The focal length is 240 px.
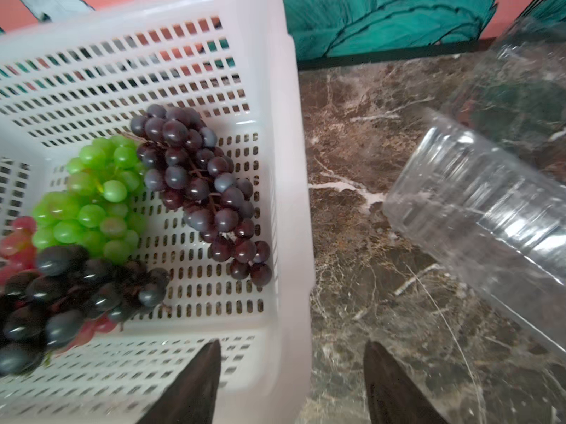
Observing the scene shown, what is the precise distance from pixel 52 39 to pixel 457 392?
1.342 ft

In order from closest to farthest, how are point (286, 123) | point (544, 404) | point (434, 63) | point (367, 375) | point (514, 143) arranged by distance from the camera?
point (367, 375), point (286, 123), point (544, 404), point (514, 143), point (434, 63)

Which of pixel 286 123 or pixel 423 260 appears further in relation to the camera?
pixel 423 260

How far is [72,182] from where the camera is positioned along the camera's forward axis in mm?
201

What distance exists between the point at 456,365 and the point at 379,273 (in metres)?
0.08

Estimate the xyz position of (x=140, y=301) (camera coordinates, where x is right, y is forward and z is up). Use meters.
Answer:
(-0.111, 0.188, -0.066)

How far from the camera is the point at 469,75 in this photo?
23.6cm

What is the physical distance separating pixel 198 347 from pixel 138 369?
41 mm

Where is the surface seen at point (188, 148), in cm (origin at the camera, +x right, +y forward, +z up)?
(-8.2, 21.1, 5.1)

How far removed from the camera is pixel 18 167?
0.27 metres

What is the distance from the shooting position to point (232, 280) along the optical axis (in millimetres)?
217

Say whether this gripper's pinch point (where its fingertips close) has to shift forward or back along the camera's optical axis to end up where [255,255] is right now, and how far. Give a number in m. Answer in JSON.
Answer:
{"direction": "forward", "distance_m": 0.102}

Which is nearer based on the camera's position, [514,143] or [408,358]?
[408,358]

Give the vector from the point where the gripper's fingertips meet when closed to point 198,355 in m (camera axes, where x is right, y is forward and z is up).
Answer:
(-0.033, -0.011, 0.006)

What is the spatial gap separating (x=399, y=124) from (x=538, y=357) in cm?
20.7

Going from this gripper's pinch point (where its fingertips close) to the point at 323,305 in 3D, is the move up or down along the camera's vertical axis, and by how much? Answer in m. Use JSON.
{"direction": "down", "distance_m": 0.023}

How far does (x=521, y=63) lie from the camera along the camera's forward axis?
0.23 meters

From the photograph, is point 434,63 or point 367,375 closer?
point 367,375

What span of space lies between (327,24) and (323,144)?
0.13m

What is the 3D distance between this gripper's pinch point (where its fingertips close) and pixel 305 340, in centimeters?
1.1

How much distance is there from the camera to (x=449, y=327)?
0.600 ft

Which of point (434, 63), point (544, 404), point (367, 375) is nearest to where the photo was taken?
point (367, 375)

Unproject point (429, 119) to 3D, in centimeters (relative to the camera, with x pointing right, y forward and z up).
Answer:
(14.4, 23.1, 8.4)

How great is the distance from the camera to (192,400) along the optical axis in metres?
0.07

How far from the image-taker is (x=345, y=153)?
238 millimetres

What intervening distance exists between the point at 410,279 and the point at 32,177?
0.41m

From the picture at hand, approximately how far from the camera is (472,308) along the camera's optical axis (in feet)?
0.60
